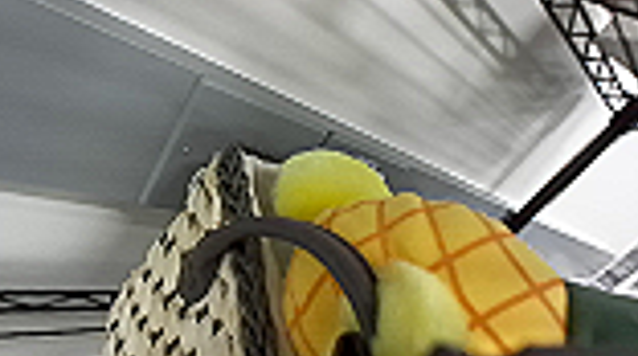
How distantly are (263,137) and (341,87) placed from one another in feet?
0.364

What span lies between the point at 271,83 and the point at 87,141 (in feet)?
0.525

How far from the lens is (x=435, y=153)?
52.2 cm

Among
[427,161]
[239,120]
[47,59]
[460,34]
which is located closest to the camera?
[47,59]

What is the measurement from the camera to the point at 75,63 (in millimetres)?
224

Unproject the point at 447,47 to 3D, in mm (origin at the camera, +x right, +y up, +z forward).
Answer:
(142, 144, 410)

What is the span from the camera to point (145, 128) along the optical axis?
268 mm

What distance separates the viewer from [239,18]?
11.60 inches

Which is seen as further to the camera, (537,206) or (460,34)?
(537,206)

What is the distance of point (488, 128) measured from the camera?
0.540 metres

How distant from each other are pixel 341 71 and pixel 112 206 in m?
0.255

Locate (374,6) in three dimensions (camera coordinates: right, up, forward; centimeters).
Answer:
(5.0, 15.7, 34.1)

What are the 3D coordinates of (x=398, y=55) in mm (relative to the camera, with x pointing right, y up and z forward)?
(83, 128, 388)

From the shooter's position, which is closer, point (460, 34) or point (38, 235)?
point (38, 235)

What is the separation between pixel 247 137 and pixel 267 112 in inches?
1.08

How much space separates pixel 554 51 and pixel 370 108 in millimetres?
280

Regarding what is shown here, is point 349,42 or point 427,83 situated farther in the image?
point 427,83

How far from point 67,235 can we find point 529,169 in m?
0.707

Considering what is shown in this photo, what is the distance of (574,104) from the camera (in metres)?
0.596

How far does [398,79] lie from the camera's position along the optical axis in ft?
1.341

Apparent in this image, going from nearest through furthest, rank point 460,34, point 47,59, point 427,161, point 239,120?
point 47,59
point 239,120
point 460,34
point 427,161

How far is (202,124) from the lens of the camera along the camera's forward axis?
286 mm

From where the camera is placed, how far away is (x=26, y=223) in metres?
0.310
